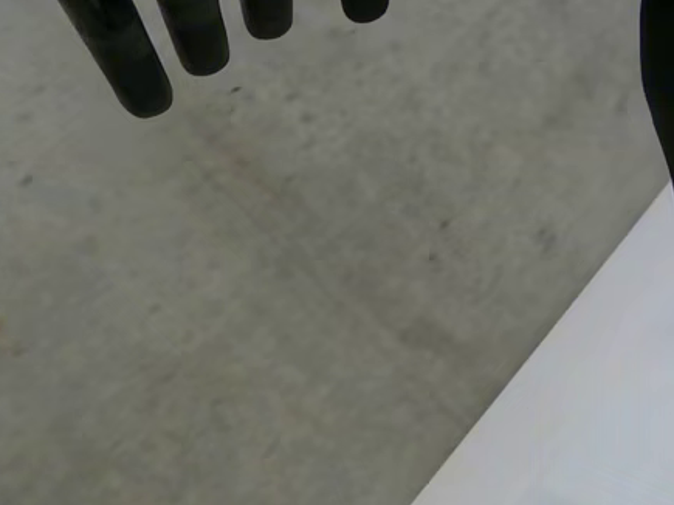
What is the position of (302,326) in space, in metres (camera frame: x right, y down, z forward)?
(-0.034, 0.074, 0.621)

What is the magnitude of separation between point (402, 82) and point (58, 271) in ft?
1.32

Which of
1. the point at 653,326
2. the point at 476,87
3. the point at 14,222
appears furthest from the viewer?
the point at 476,87

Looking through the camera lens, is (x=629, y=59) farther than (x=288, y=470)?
Yes

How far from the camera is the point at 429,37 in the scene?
0.69 meters

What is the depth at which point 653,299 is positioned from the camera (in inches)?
20.47

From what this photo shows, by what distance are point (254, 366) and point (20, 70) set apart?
36.8cm

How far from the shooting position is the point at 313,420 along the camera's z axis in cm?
61.0

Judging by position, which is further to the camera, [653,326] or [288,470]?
[288,470]

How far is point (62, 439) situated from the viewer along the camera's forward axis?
0.57 m

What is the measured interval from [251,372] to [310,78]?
315 mm

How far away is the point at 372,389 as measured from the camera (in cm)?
62.4

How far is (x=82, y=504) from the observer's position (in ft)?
1.86

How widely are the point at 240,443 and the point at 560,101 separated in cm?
52.5

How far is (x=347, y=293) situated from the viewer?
2.077ft

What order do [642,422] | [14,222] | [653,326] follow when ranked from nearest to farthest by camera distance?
[642,422], [653,326], [14,222]

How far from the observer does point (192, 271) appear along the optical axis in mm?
609

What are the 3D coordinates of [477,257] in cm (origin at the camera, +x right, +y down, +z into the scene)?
(15.6, 0.6, 66.3)

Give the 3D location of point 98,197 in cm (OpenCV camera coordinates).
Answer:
(-23.0, -5.3, 60.4)

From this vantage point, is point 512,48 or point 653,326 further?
point 512,48

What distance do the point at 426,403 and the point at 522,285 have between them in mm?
170

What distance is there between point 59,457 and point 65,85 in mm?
353

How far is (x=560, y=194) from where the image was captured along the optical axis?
69.1 centimetres
